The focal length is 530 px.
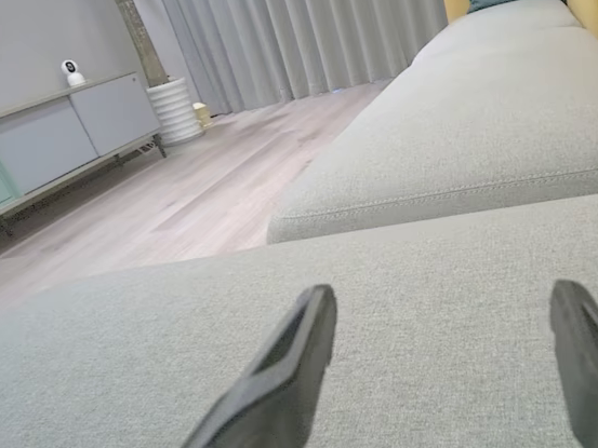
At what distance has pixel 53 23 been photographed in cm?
326.1

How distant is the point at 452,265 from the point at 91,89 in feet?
9.937

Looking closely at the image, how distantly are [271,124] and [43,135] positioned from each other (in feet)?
3.884

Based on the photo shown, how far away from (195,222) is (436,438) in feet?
6.142

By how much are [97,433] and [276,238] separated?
0.428m

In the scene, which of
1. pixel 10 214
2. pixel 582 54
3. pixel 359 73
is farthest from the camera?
pixel 359 73

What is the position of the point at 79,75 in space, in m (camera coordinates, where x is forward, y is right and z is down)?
(3.330, -1.162, -0.810)

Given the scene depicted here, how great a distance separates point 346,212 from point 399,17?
10.780 ft

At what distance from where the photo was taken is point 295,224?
0.718 m

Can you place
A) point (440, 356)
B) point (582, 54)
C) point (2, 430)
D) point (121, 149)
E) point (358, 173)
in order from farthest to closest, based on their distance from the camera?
point (121, 149) → point (582, 54) → point (358, 173) → point (2, 430) → point (440, 356)

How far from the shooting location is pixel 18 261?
233.4 centimetres

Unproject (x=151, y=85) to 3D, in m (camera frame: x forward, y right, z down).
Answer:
(3.773, -0.898, -0.874)

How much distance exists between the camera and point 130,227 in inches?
89.15

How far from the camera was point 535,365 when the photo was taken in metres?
0.234

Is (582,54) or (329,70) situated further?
(329,70)

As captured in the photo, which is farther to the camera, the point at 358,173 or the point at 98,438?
the point at 358,173

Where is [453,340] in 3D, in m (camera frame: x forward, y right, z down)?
(0.275, 0.082, 0.063)

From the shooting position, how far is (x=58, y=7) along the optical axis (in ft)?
10.911

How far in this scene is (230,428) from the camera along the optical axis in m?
0.076

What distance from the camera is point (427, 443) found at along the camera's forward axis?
0.728ft

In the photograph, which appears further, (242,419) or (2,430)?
(2,430)

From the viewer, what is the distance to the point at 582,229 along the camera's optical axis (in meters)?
0.338

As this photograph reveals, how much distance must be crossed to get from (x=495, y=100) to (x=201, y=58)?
3741 millimetres
